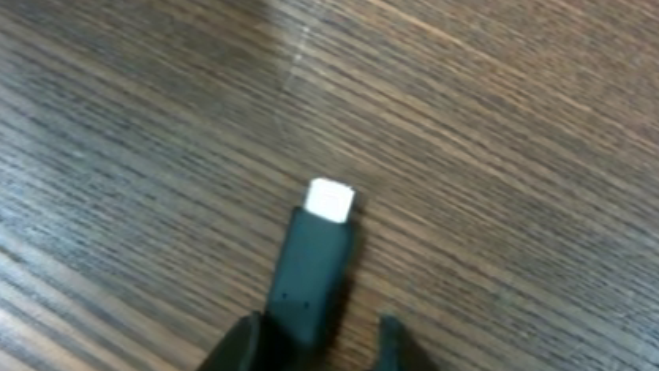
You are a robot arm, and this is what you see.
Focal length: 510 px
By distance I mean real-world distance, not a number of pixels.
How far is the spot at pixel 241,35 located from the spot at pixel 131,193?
Roughly 3.8 cm in a straight line.
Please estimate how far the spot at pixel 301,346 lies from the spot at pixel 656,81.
Looks like 8.3 cm.
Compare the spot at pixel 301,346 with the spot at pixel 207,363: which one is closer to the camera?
The nearer one is the spot at pixel 207,363.
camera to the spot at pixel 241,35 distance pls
Its depth is about 9.7 cm.
